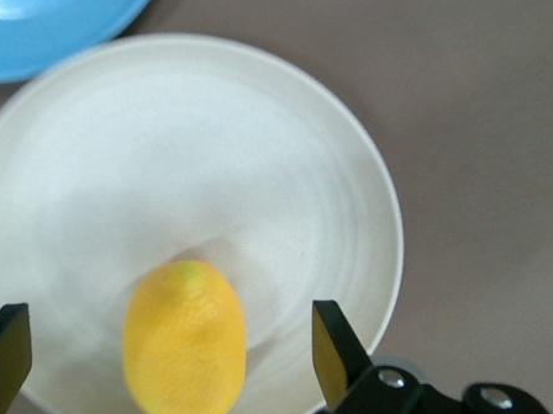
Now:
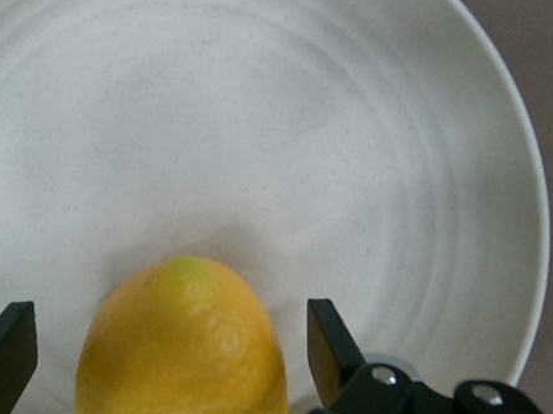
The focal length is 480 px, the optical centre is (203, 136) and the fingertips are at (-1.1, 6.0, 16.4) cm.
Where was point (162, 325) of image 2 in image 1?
[174, 302]
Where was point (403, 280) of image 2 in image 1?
[323, 272]
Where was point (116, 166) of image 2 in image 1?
[142, 200]
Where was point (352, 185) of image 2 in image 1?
[292, 213]
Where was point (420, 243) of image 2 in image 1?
[334, 250]
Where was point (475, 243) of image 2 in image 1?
[367, 251]
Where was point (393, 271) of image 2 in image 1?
[317, 267]
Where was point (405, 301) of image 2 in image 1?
[324, 285]
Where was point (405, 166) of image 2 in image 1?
[327, 203]
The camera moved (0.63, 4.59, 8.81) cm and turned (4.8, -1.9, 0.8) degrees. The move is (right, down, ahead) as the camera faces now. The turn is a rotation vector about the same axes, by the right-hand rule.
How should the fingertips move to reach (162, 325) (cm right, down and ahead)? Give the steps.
Same point in image 1: (174, 302)
Lens distortion: small
Corrected for the turn = (174, 302) rotated by (-4.8, 1.9, -0.8) degrees = (192, 349)
Shift in x = 192 - 162 = 30 px
Pixels from centre = 192 - 203 = -11 px
Depth = (focal length * move right - pixels from centre * move ahead) / shift = (480 * 0.63 - (-11) * 8.81) / 30 = (302.4 - (-96.91)) / 30 = 399.31 / 30 = 13.3 cm
Right of the camera = (x - centre x) * depth / focal length = (162 - 203) * 13.3 / 480 = -1.1 cm
Down from the camera = (y - centre y) * depth / focal length = (325 - 136) * 13.3 / 480 = 5.2 cm
Offset = (right, down, depth) - fingertips = (-1.1, 5.2, 13.3) - (-1.1, 6.0, 16.4) = (0.0, -0.8, -3.1) cm
Between the fingers? maybe
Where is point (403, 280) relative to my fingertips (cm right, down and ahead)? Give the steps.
Same point in image 1: (323, 272)
Lens distortion: small
Corrected for the turn = (323, 272) rotated by (-4.8, 1.9, -0.8) degrees = (346, 316)
Shift in x = 346 - 403 = -57 px
Pixels from centre = 346 - 203 = 143 px
Depth = (focal length * move right - pixels from centre * move ahead) / shift = (480 * 0.63 - 143 * 8.81) / (-57) = (302.4 - 1259.83) / (-57) = -957.43 / (-57) = 16.8 cm
Right of the camera = (x - centre x) * depth / focal length = (403 - 203) * 16.8 / 480 = 7.0 cm
Down from the camera = (y - centre y) * depth / focal length = (280 - 136) * 16.8 / 480 = 5.0 cm
Offset = (right, down, depth) - fingertips = (7.0, 5.0, 16.8) - (-1.1, 6.0, 16.4) = (8.1, -1.0, 0.4) cm
Between the fingers? no
